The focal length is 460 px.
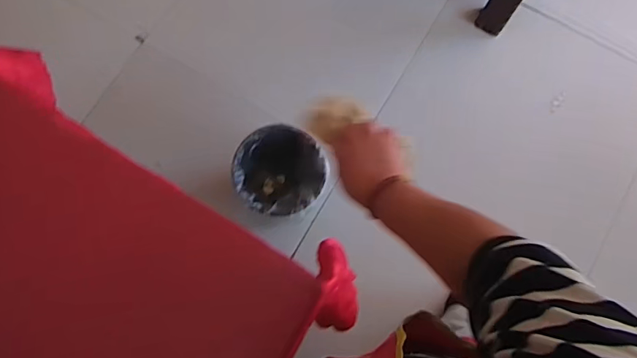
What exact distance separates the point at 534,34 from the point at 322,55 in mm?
725

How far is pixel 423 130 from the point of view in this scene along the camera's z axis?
1.71 m

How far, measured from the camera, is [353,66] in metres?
1.74

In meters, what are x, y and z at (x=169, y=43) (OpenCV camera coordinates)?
(-0.495, -0.451, 1.539)

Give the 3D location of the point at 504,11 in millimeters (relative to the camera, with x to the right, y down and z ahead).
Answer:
(561, -506, 1386)

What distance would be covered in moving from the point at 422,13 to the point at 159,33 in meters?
0.91

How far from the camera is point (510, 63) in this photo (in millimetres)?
1507

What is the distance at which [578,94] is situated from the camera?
56.94 inches

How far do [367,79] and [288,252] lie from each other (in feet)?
2.49

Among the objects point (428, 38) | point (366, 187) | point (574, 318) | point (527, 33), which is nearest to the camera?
point (574, 318)

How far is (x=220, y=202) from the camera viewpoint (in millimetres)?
1651

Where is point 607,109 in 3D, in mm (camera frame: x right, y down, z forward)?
(914, -219, 1448)

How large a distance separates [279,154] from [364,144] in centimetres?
78.7

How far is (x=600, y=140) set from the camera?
1.48 meters

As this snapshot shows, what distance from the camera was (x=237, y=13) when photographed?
1.64 m

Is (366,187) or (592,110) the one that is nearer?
(366,187)

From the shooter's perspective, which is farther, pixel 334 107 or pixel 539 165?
pixel 539 165

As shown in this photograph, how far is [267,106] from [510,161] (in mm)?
902

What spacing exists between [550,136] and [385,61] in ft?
2.07

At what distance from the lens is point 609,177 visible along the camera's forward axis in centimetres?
151.6

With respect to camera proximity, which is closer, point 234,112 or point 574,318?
point 574,318

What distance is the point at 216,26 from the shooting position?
1612 millimetres

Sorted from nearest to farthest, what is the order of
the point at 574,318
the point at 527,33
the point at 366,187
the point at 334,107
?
the point at 574,318
the point at 366,187
the point at 334,107
the point at 527,33
